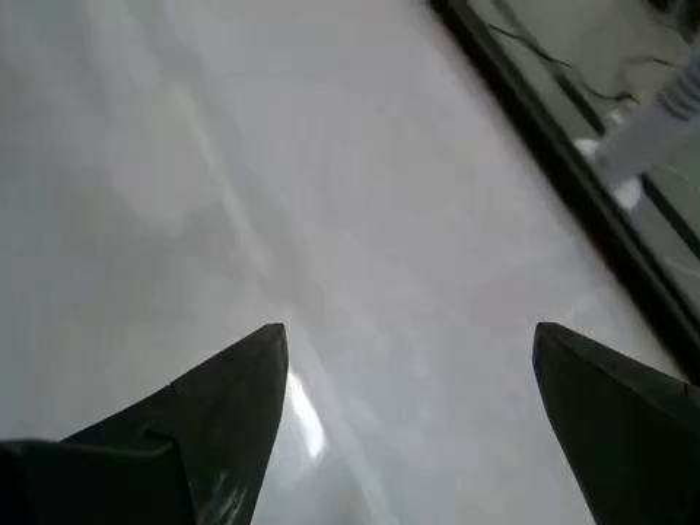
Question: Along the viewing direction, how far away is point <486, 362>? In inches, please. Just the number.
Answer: 10.1

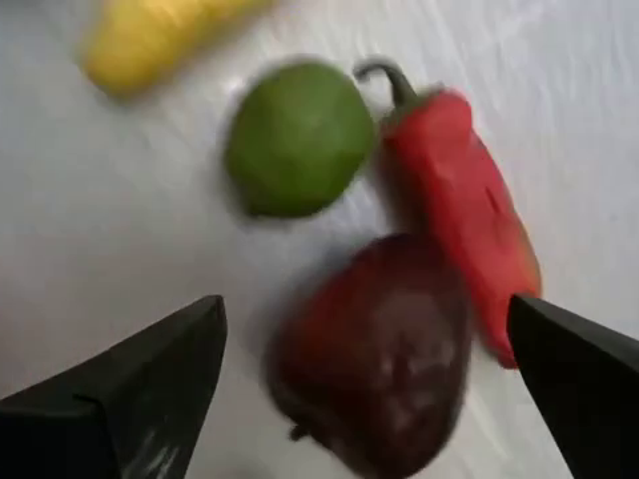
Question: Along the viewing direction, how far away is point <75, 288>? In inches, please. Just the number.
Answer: 6.1

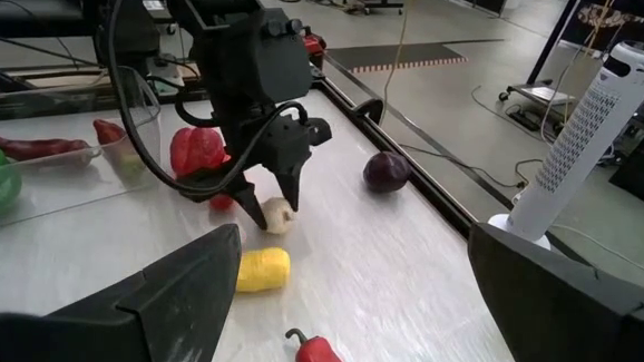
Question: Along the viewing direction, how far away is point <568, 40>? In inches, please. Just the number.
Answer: 136.0

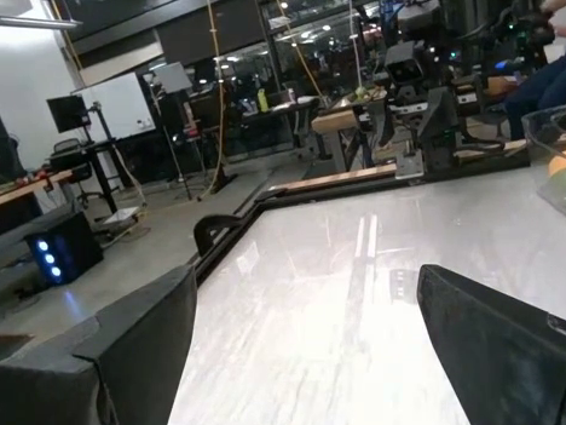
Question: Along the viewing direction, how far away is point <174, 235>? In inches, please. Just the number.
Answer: 148.7

